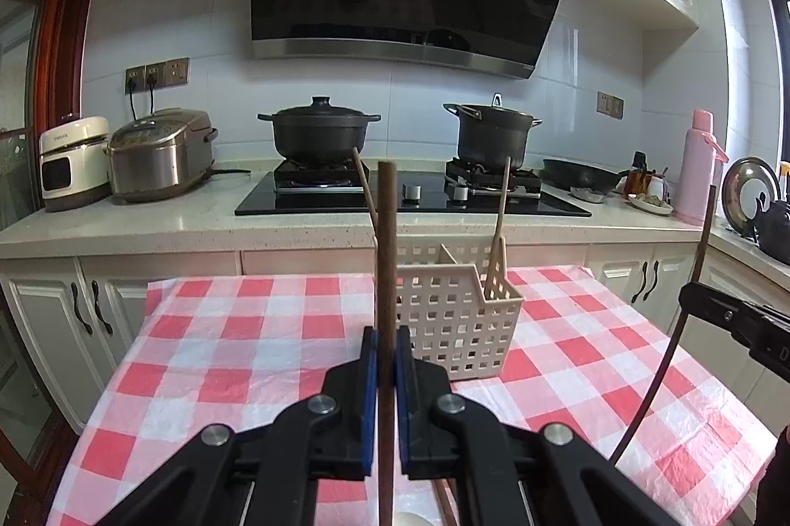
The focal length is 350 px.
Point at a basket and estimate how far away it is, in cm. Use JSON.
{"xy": [460, 330], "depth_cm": 33.1}
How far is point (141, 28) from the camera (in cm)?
76.3
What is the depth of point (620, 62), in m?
1.10
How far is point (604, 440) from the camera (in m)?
0.26
